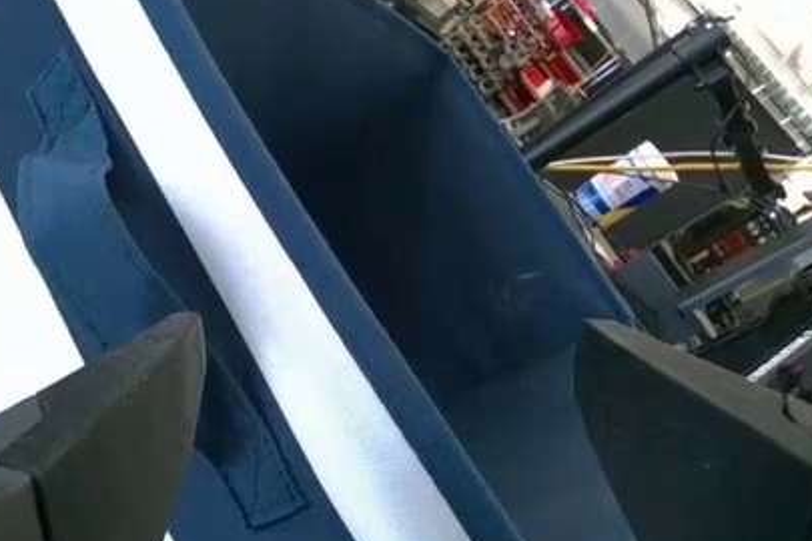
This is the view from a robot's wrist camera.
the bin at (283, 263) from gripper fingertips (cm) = 4.8
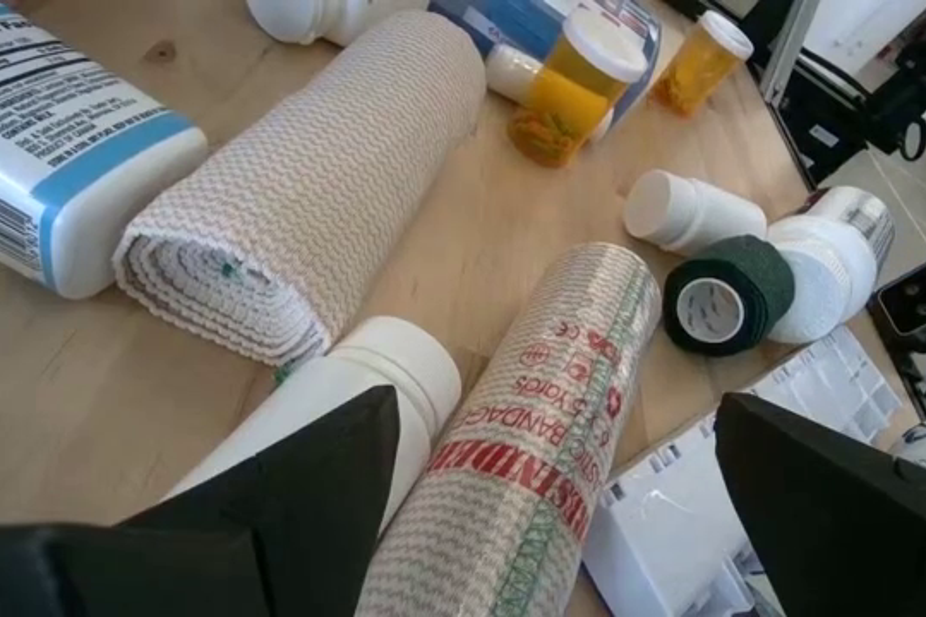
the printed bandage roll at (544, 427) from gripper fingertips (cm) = 3.3
